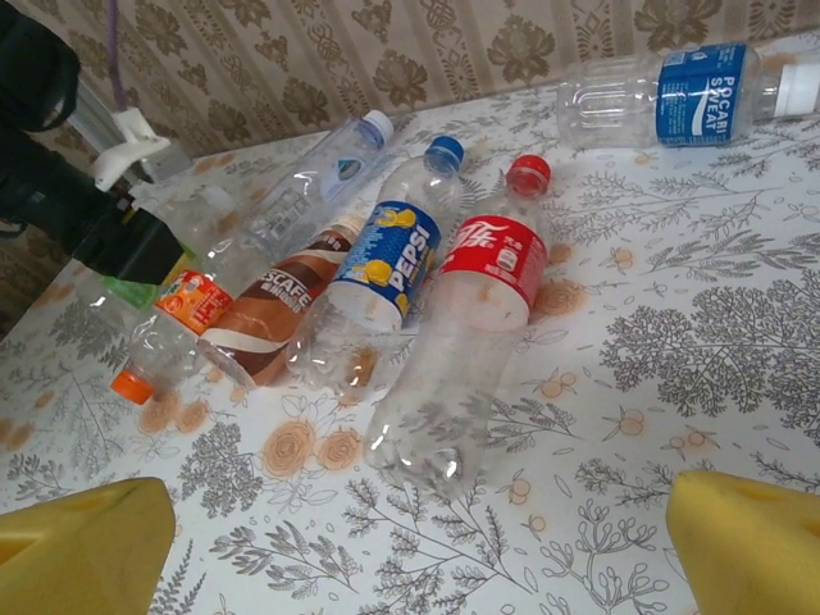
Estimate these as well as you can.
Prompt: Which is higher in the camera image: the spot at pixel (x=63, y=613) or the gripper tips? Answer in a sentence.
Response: In the camera image, the gripper tips appear higher than the spot at pixel (x=63, y=613).

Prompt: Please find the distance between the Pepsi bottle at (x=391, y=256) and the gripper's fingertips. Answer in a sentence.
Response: Distance from the claw tips to the Pepsi bottle at (x=391, y=256) is estimated at 250 millimetres.

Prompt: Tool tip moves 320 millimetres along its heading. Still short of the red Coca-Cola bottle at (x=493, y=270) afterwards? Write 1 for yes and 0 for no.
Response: 0

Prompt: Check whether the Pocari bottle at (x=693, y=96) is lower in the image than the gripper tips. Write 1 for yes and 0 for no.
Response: 0.

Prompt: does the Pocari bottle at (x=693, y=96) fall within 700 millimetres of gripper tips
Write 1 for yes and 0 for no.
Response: 1

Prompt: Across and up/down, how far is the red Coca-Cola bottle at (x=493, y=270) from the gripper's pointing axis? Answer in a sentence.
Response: The alignment correction needed for the red Coca-Cola bottle at (x=493, y=270) in the gripper's own frame is 45 millimetres to the right and 29 millimetres down.

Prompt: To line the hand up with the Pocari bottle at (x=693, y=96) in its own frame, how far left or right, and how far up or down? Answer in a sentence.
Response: The alignment correction needed for the Pocari bottle at (x=693, y=96) in the tool frame is 184 millimetres to the right and 59 millimetres up.

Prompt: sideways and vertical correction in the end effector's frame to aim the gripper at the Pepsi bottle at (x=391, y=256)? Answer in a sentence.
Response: In the gripper's own frame, pointing the fingers straight at the Pepsi bottle at (x=391, y=256) calls for a shift of 14 millimetres to the left and 39 millimetres down.

